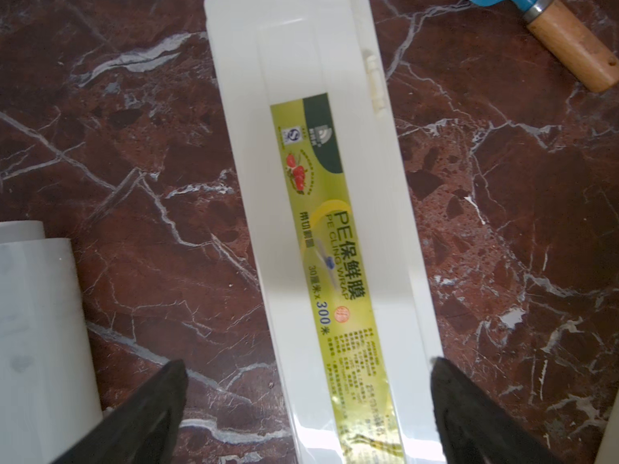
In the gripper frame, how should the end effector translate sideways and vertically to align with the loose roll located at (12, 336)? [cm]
The gripper should go 18.1 cm to the left and 4.7 cm down.
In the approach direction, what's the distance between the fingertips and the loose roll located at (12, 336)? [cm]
About 5.7 cm along the axis.
